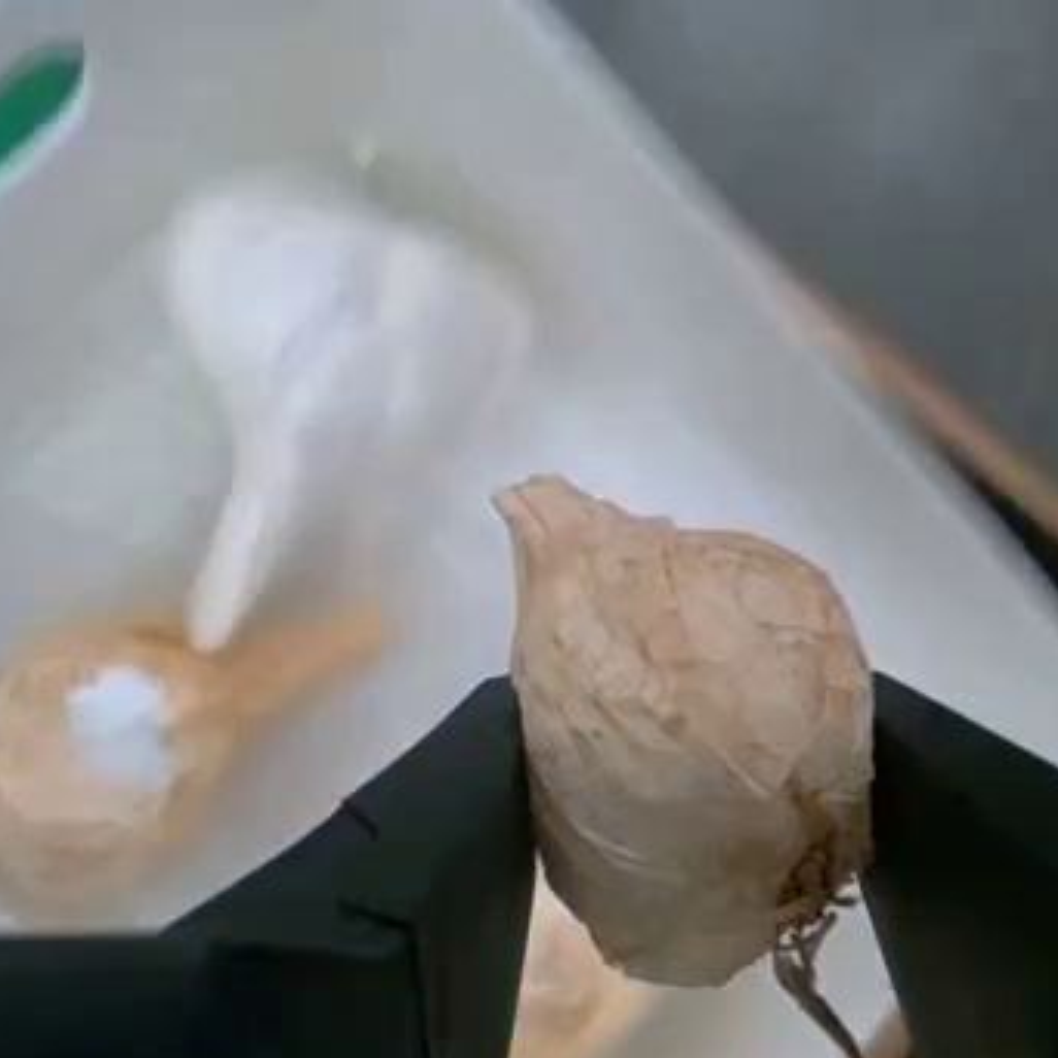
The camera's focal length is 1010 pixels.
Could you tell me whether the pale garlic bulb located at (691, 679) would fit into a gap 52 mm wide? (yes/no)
Yes.
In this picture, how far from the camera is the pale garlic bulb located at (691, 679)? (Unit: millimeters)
Looks like 84 mm.
